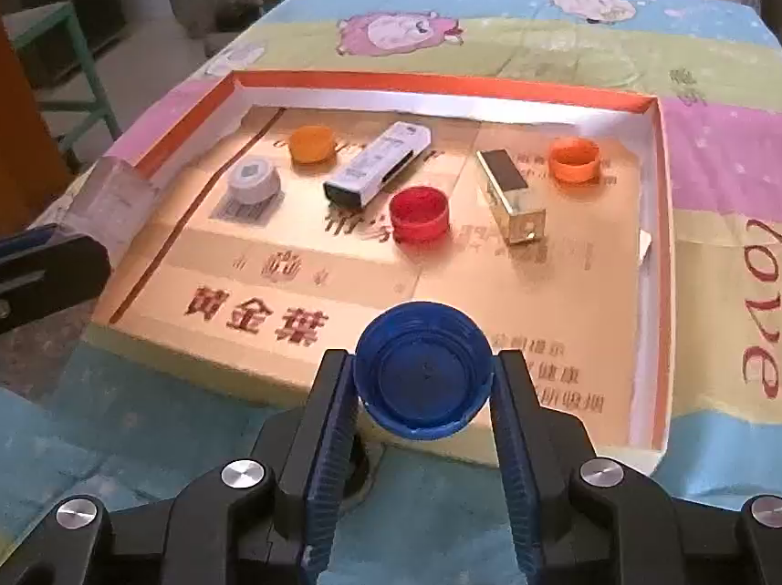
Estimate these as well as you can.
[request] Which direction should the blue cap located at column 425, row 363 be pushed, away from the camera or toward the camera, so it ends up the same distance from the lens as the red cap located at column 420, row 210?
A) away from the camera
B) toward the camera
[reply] A
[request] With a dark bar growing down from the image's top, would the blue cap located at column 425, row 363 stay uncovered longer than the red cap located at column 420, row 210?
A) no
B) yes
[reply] B
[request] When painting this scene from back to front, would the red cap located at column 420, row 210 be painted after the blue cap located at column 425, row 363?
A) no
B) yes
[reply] A
